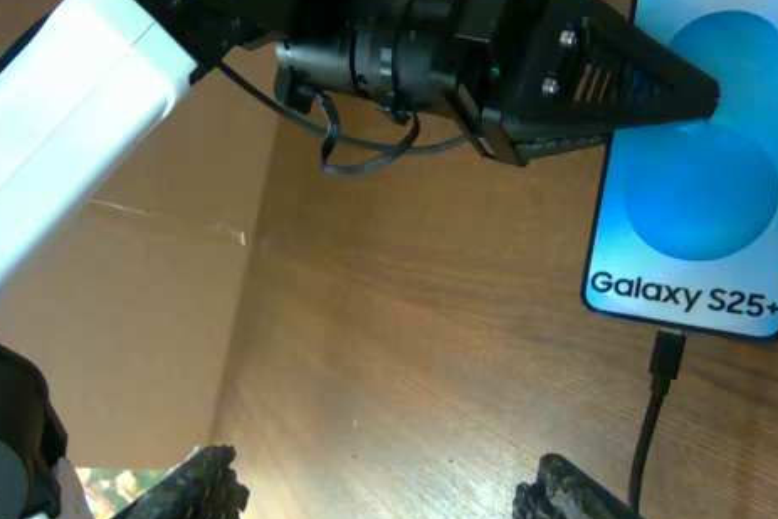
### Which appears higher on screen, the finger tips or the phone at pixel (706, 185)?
In the photo, the phone at pixel (706, 185) appears higher than the finger tips.

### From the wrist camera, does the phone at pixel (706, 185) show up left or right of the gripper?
Pretty sure it's right.

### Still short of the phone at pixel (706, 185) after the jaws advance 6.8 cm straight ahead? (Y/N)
Y

